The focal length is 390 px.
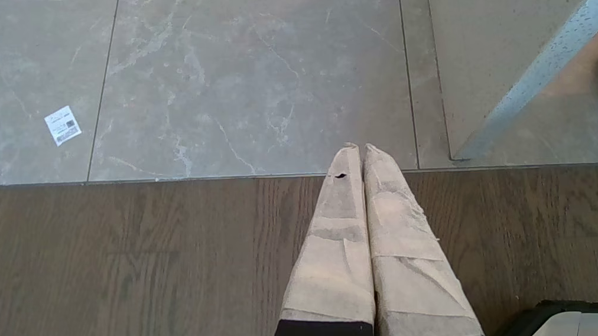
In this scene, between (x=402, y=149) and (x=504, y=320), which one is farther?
(x=402, y=149)

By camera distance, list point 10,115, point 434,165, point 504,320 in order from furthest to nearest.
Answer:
point 10,115, point 434,165, point 504,320

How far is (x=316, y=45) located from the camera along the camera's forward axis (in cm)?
81.0

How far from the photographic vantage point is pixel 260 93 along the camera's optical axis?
78.2 centimetres

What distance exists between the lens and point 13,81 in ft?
2.739

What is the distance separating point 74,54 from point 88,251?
427 mm

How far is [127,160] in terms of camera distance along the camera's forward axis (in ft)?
2.470

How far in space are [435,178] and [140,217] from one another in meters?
0.543

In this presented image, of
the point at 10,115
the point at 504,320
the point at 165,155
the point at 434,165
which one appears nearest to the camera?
the point at 504,320

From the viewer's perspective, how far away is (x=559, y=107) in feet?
2.353

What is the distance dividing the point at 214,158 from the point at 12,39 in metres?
0.541

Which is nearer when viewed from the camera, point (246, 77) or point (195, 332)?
point (195, 332)

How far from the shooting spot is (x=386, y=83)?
0.767m

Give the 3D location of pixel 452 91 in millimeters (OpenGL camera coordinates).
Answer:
(275, 136, -673)

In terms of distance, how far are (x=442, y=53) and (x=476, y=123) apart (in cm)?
22.0

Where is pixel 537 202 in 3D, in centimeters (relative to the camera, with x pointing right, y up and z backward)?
(43.2, -6.2, -66.5)

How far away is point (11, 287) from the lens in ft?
2.284

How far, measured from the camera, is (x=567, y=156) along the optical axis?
685 millimetres

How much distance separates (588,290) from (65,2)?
1.197m

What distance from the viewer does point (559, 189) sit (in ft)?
2.191

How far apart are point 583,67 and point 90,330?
1042 millimetres

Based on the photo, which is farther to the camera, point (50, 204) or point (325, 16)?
point (325, 16)

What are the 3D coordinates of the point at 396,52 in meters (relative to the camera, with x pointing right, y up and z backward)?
(0.202, 0.238, -0.788)
